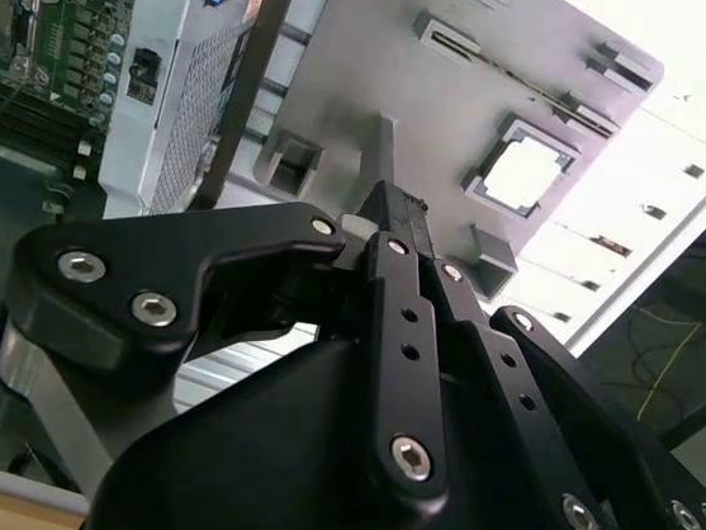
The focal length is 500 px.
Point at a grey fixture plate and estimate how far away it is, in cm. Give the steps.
Position in the image: (366, 67)
Edges: (318, 28), (572, 184)
Apparent size = √((572 − 318)² + (184 − 28)²) = 298 px
Real size ≈ 21.3 cm
Distance = focal length × real size ÷ apparent size = 500 × 21.3 ÷ 298 = 35.7 cm
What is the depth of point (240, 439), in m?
0.065
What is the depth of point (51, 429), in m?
0.072
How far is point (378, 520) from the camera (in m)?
0.060
